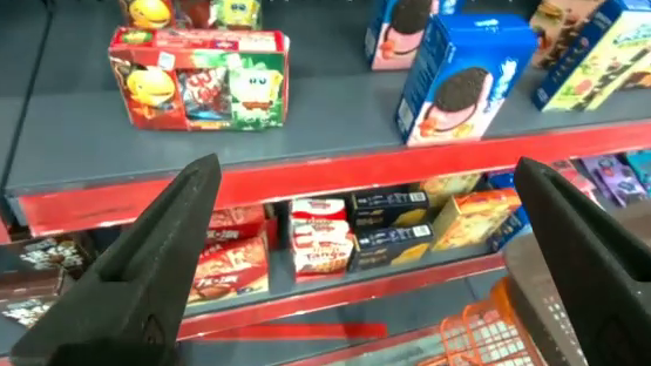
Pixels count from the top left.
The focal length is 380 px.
Operator: How far from the camera would you say pixel [150, 155] is?
A: 25 centimeters
B: 37 centimeters
Robot: B
Operator: How far from the camera would you say pixel [332, 60] is?
A: 25 centimeters
B: 48 centimeters
Robot: B
Operator: How far from the camera would you say pixel [488, 202] is?
A: 68 centimeters
B: 34 centimeters
C: 48 centimeters
Robot: A
Operator: How far from the camera would you say pixel [63, 310] is?
A: 4 centimeters
B: 2 centimeters
C: 7 centimeters
Robot: C
Operator: How far from the camera would you say pixel [481, 49] is?
A: 15 centimeters
B: 32 centimeters
Robot: B
Operator: How far from the camera would you say pixel [26, 171] is?
A: 66 centimeters
B: 35 centimeters
C: 18 centimeters
D: 10 centimeters
Robot: B
